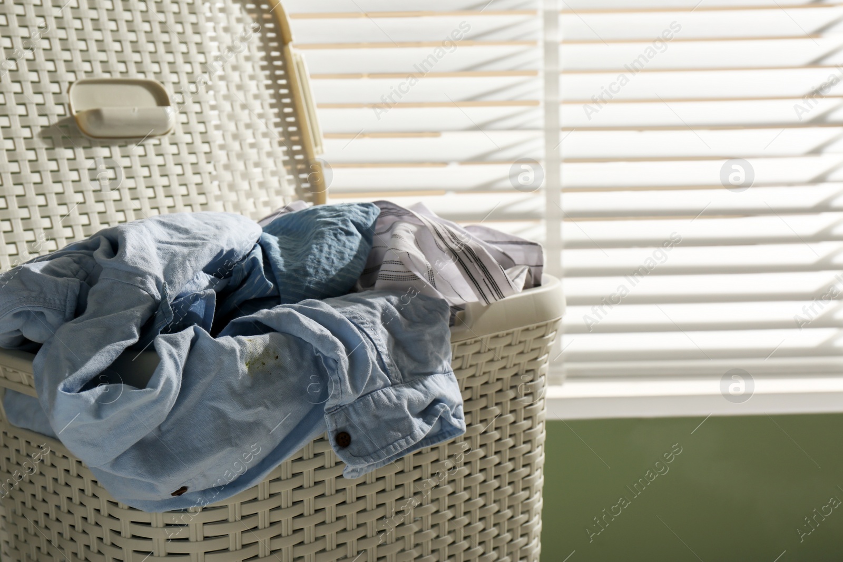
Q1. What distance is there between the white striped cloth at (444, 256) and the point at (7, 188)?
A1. Taking depth into account, the white striped cloth at (444, 256) and the point at (7, 188) are 43.4 cm apart.

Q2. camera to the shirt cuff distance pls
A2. In camera coordinates, the shirt cuff has a depth of 67.8 cm.

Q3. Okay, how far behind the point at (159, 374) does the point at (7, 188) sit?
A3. The depth of the point at (7, 188) exceeds that of the point at (159, 374) by 28.4 cm.

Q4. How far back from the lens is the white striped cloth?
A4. In this image, the depth of the white striped cloth is roughly 76.8 cm.

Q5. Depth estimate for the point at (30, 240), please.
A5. The point at (30, 240) sits 86.7 cm from the camera.

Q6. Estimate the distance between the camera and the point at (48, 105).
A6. In this image, the depth of the point at (48, 105) is roughly 90.8 cm.

